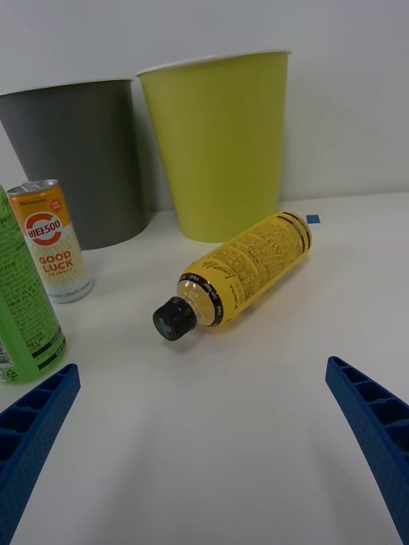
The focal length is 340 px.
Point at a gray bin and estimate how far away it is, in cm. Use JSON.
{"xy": [91, 140], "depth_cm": 45.3}
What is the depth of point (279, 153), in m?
0.47
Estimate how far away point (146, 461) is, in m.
0.21
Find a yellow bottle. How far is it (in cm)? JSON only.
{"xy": [219, 286], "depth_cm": 28.1}
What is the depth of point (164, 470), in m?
0.20
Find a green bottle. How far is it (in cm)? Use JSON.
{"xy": [30, 335], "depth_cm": 26.8}
